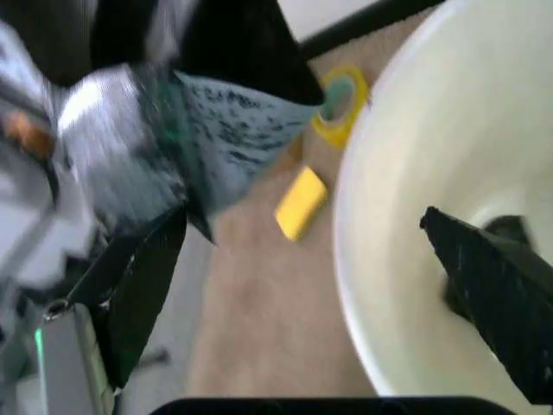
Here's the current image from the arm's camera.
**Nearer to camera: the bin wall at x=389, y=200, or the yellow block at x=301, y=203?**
the bin wall

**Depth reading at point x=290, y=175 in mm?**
approximately 640 mm

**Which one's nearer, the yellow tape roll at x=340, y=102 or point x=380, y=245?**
point x=380, y=245

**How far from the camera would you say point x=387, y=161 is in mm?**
approximately 258 mm

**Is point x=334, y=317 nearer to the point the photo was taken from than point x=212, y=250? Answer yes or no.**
yes

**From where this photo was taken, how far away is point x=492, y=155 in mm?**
approximately 305 mm

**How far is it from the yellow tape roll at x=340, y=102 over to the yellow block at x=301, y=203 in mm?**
approximately 177 mm

